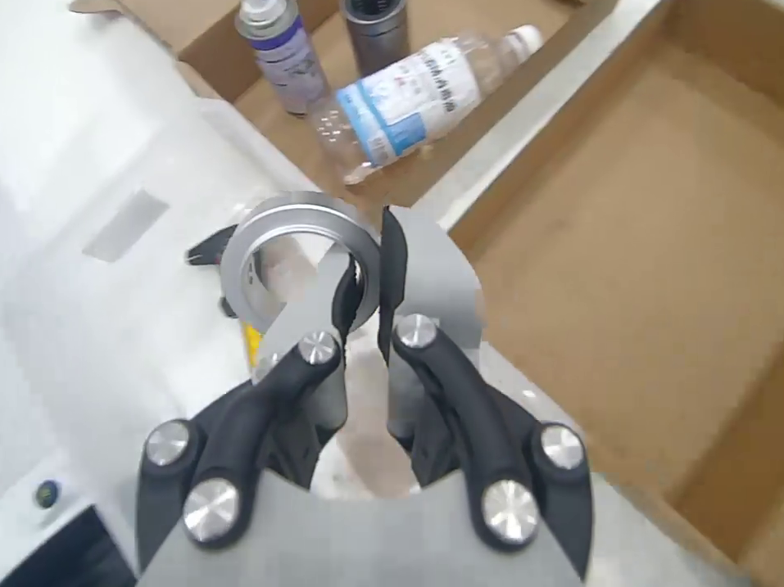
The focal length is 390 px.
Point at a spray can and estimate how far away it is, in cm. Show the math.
Pixel: (269, 24)
Edge pixels: (255, 60), (305, 31)
Size in the image = √((305 - 255)² + (60 - 31)²) = 58 px
Physical size ≈ 4.1 cm
Distance from the camera = focal length × physical size / size in the image = 390 × 4.1 / 58 = 27.6 cm
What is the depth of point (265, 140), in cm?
23.8
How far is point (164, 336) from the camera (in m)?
0.314
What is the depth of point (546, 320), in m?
0.272
